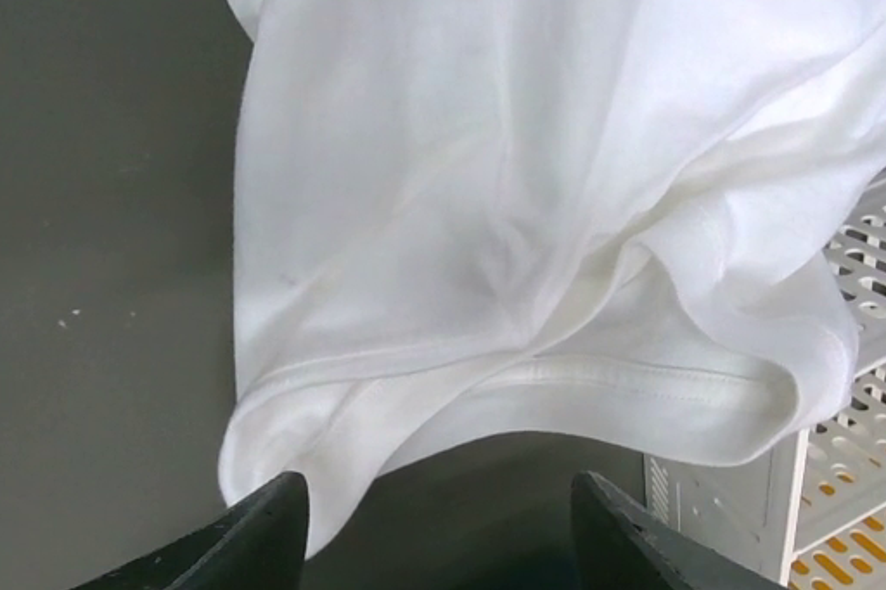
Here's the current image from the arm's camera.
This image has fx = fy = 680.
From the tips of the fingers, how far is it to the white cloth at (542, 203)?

8 cm

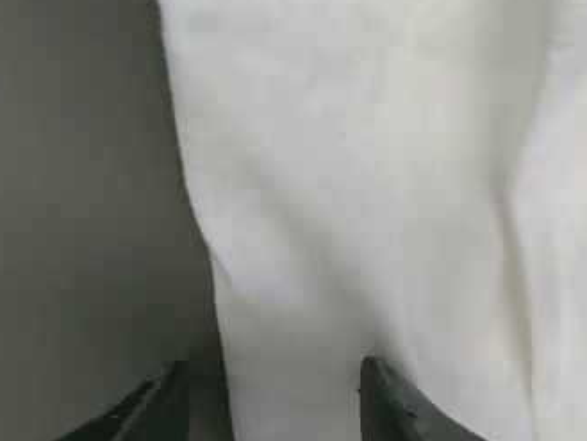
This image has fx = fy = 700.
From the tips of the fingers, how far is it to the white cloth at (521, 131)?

7 cm

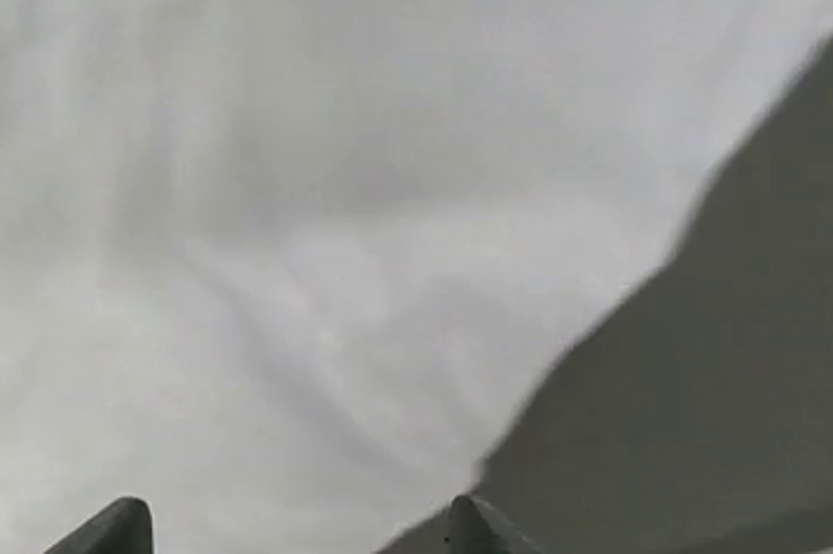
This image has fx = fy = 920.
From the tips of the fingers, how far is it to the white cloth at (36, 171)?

11 cm

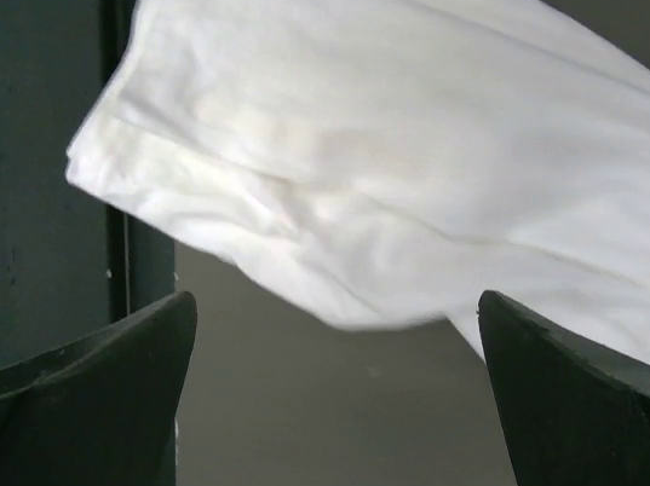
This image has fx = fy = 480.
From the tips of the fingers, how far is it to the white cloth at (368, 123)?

12 cm

